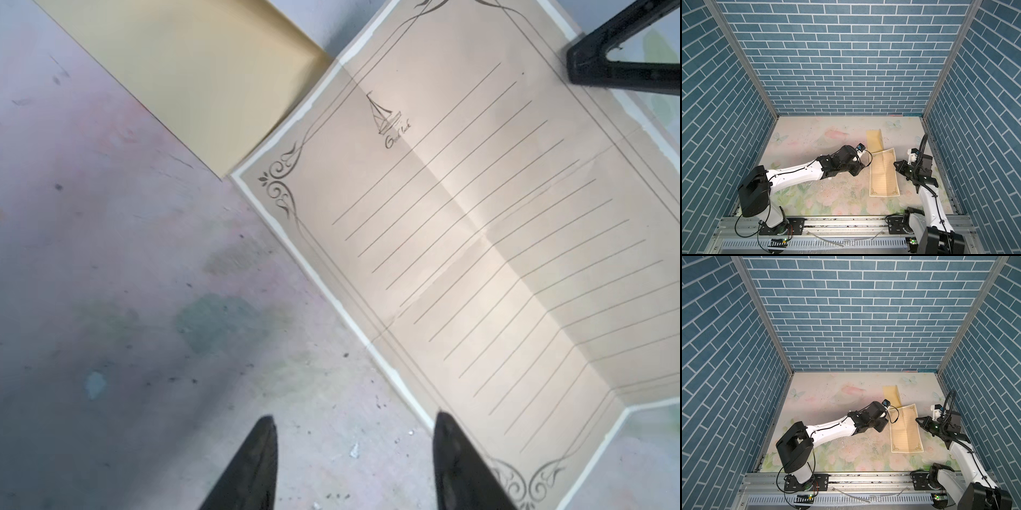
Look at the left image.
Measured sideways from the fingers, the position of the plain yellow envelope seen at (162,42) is 12.4 cm left.
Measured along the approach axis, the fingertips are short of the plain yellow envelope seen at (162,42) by 20.8 cm.
